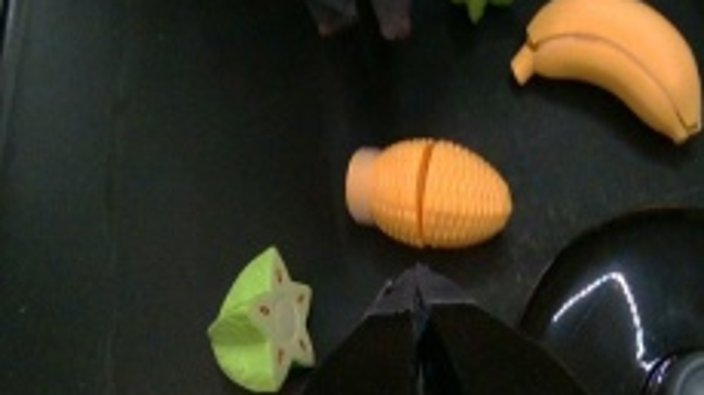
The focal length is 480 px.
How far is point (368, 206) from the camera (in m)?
0.237
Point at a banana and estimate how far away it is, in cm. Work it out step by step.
Position in the image: (613, 41)
Endpoints: (529, 22), (698, 85)
Apparent span = √((698 − 529)² + (85 − 22)²) = 180 px
Actual span ≈ 8.3 cm
Depth = focal length × actual span ÷ apparent span = 480 × 8.3 ÷ 180 = 22.1 cm
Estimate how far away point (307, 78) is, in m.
0.293
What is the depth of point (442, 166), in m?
0.220
